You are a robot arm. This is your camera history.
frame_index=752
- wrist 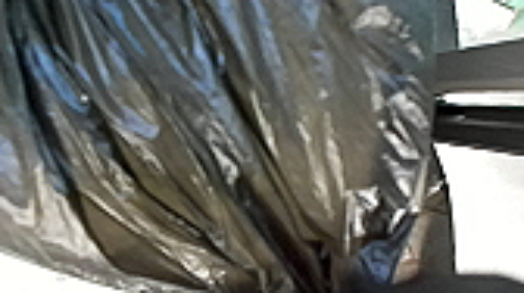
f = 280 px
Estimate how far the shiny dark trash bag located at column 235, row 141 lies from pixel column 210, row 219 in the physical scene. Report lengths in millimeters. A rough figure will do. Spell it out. forty-one millimetres
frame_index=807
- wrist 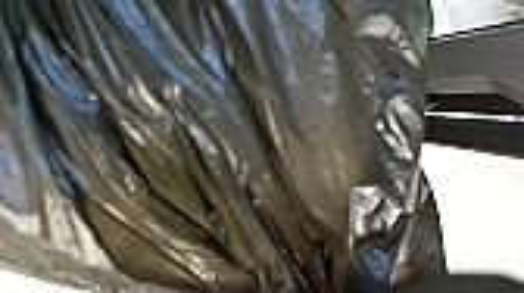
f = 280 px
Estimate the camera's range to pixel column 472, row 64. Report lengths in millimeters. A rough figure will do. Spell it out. one hundred eighty-four millimetres
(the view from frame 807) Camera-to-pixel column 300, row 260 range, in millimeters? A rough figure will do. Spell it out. one hundred thirty-two millimetres
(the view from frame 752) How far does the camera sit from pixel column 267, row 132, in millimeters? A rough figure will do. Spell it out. one hundred thirty-four millimetres
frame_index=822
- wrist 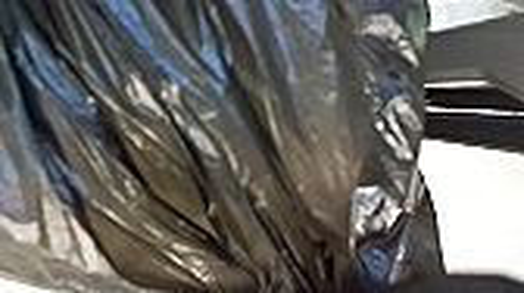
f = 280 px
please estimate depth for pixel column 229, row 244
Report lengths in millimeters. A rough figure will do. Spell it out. one hundred thirty-five millimetres
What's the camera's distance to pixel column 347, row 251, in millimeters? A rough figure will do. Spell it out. one hundred twenty-nine millimetres
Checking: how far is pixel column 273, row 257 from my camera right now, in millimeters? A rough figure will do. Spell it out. one hundred thirty-one millimetres
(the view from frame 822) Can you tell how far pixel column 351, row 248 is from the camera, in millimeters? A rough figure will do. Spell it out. one hundred twenty-nine millimetres
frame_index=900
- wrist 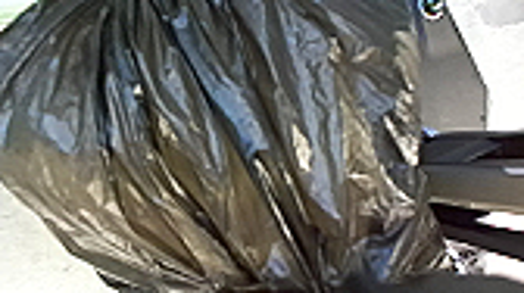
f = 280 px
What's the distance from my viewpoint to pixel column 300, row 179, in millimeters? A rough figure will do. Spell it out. one hundred twenty-three millimetres
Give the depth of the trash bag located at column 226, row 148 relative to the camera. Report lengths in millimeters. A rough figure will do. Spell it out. one hundred twenty-six millimetres
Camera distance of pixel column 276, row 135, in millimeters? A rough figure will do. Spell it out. one hundred twenty-six millimetres
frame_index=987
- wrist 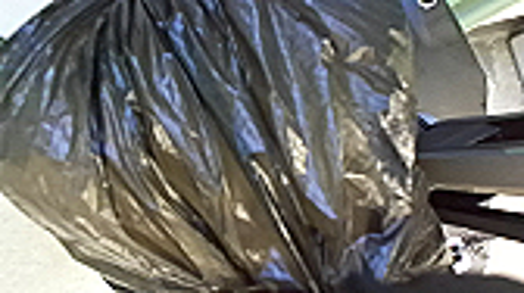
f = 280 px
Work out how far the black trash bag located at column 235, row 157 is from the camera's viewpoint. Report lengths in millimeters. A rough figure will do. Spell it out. one hundred twenty-three millimetres
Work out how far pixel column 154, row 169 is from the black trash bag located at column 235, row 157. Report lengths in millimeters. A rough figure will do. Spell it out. forty millimetres
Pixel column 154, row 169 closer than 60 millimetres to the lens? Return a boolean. false
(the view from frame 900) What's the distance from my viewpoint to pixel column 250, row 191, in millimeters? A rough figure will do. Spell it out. one hundred twenty-six millimetres
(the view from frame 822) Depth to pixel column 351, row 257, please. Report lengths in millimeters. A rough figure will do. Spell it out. one hundred twenty-nine millimetres
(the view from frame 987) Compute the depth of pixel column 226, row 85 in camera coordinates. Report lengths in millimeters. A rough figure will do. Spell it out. one hundred twenty-six millimetres
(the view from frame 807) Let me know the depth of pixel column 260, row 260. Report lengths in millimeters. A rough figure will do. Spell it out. one hundred thirty-two millimetres
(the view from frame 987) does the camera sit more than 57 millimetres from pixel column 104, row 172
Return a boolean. true
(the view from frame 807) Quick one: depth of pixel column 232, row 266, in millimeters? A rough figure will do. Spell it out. one hundred thirty-four millimetres
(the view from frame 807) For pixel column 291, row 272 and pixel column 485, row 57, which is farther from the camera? pixel column 485, row 57
